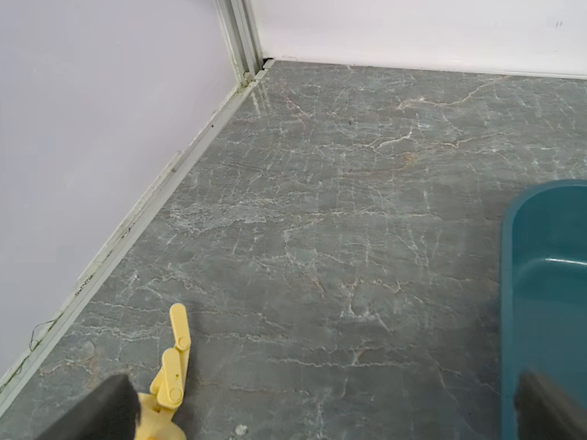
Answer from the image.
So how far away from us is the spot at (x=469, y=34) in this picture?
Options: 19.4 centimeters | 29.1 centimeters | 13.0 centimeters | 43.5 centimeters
43.5 centimeters
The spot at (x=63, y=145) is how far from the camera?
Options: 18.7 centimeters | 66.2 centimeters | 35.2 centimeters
35.2 centimeters
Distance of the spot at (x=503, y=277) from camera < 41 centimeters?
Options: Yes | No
Yes
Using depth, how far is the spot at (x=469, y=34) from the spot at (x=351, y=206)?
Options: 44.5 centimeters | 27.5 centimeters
27.5 centimeters
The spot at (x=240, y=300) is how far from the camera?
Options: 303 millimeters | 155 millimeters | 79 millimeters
303 millimeters
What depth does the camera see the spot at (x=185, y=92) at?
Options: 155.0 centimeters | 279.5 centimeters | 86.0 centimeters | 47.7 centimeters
47.7 centimeters
